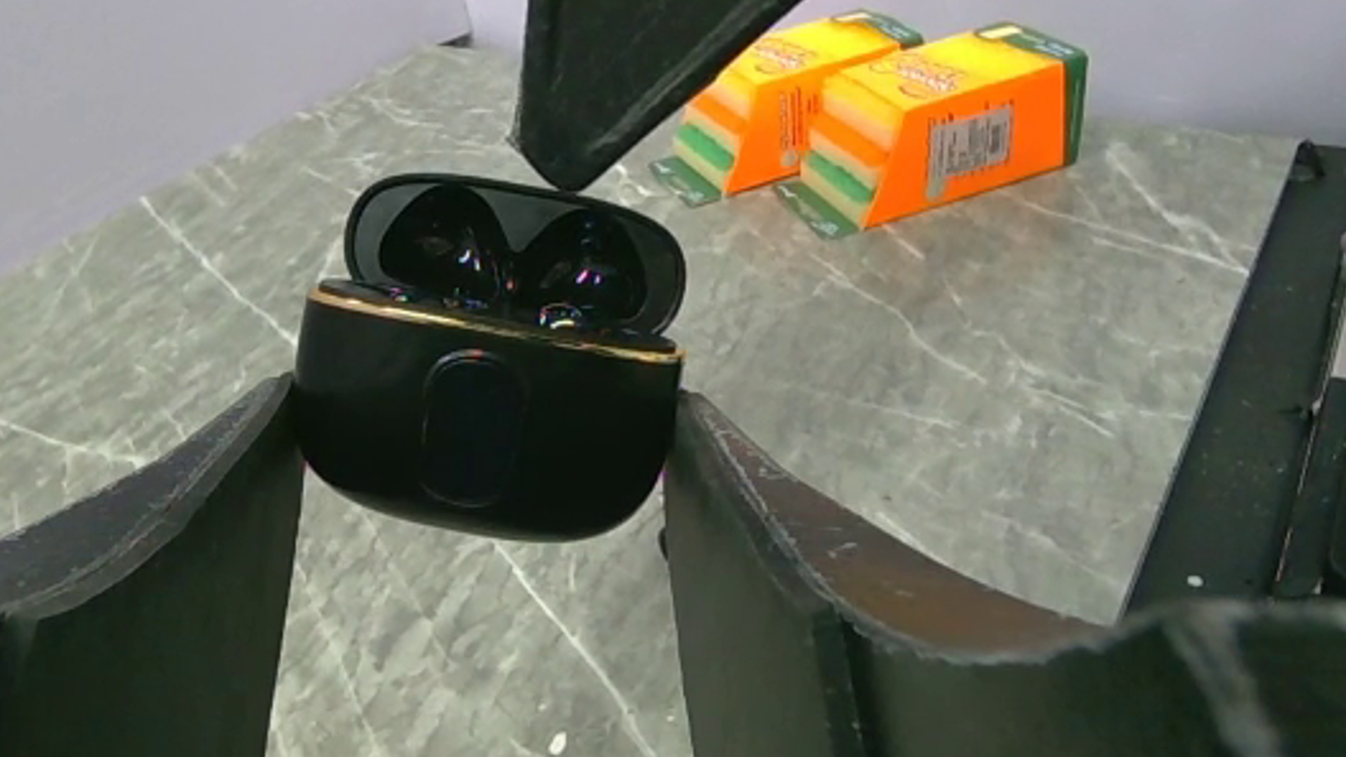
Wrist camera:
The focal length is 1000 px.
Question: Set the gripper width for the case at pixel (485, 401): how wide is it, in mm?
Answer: Approximately 51 millimetres.

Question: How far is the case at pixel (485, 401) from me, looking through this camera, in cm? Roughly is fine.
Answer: Around 13 centimetres.

